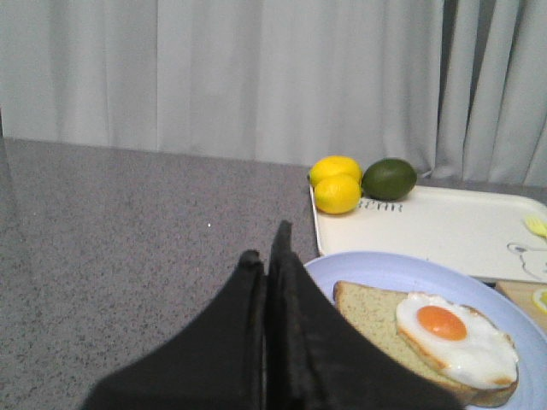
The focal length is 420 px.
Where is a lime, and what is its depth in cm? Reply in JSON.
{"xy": [390, 178], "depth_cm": 64.0}
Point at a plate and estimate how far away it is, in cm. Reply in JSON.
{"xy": [380, 269], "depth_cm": 45.4}
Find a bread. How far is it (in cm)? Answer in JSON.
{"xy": [367, 307], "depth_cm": 37.9}
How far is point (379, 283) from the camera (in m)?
0.446
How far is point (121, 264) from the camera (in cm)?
44.9
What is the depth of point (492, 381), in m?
0.302
